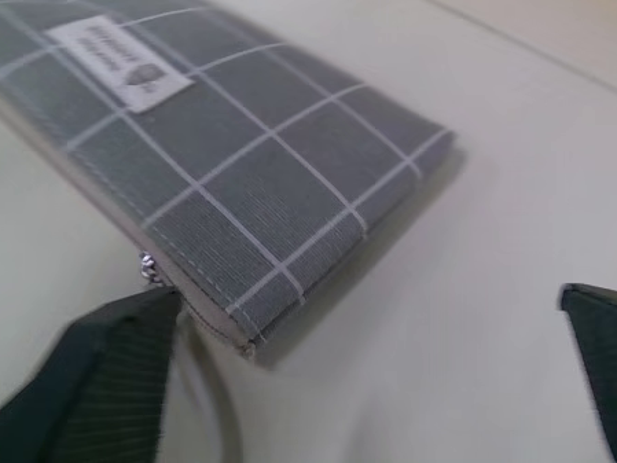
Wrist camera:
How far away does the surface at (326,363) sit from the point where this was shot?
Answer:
The surface at (326,363) lies at roughly 16.8 centimeters from the camera.
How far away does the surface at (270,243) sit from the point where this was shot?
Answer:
The surface at (270,243) lies at roughly 16.3 centimeters from the camera.
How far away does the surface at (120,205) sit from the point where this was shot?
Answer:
The surface at (120,205) lies at roughly 16.1 centimeters from the camera.
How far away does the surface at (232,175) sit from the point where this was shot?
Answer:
The surface at (232,175) lies at roughly 17.6 centimeters from the camera.
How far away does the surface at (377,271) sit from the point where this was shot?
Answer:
The surface at (377,271) lies at roughly 19.0 centimeters from the camera.
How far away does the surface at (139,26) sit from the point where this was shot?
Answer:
The surface at (139,26) lies at roughly 22.2 centimeters from the camera.
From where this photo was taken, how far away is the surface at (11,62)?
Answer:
In camera coordinates, the surface at (11,62) has a depth of 18.9 centimeters.
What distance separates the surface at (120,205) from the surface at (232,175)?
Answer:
The estimated distance from the surface at (232,175) to the surface at (120,205) is 3.6 centimeters.
